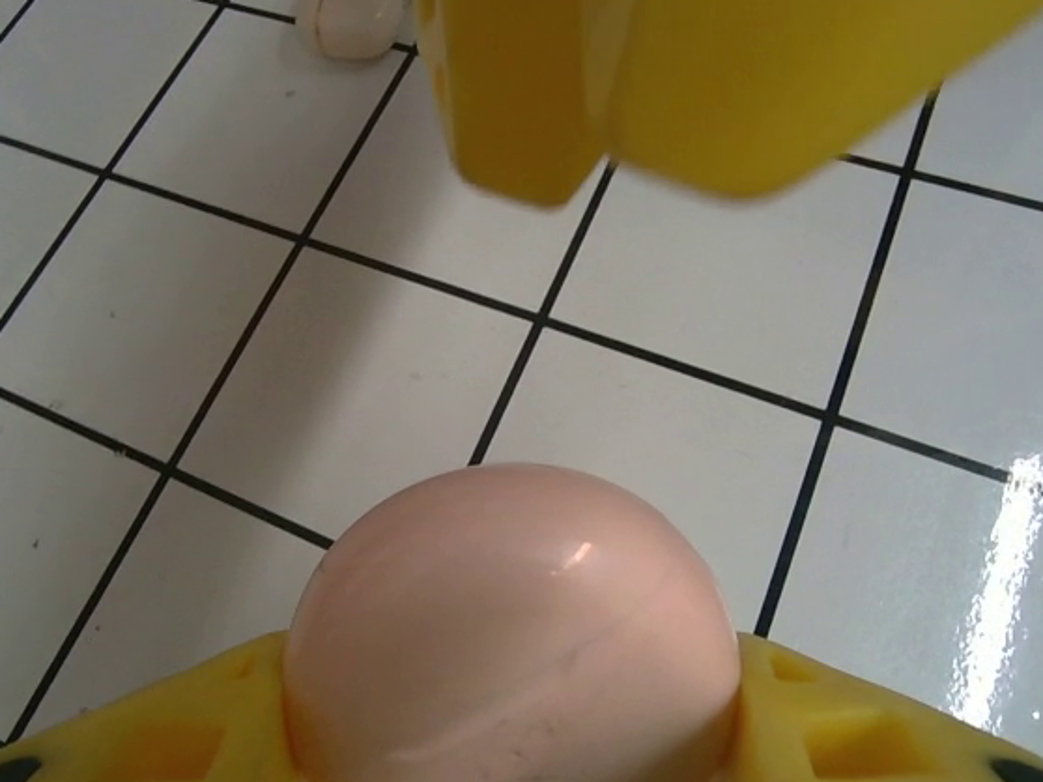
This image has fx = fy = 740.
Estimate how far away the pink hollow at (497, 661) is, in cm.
7.5
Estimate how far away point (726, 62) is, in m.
0.045
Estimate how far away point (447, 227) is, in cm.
27.9
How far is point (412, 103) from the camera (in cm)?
30.2
